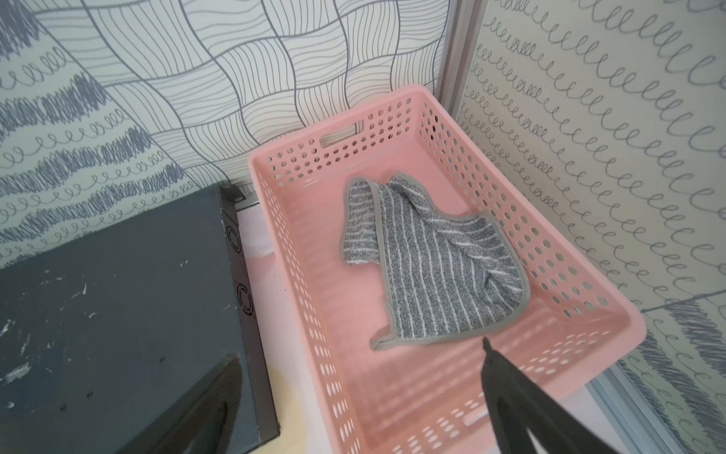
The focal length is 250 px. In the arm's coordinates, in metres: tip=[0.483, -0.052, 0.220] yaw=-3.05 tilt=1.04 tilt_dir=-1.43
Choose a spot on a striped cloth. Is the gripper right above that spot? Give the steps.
Striped cloth: at (455, 281)
Where the gripper would land: (376, 390)
Gap right in the picture: about 0.096 m
Gap up in the picture: about 0.102 m
Picture right, in the arm's axes = (cos(yaw), sin(yaw)) = (cos(-3.05), sin(-3.05)) = (-0.996, -0.091)
Picture up, in the arm's axes = (-sin(yaw), cos(yaw)) = (0.091, -0.996)
Move = gap right * picture right + gap up * picture up = 0.096 * (-0.996, -0.091) + 0.102 * (0.091, -0.996) = (-0.086, -0.110) m
Goal = tip + move = (0.483, -0.052) + (-0.086, -0.110) = (0.397, -0.162) m
Length of the move = sqrt((-0.086)^2 + (-0.110)^2) = 0.140 m
Lined up (within 0.02 m)? 0.140 >= 0.02, so no
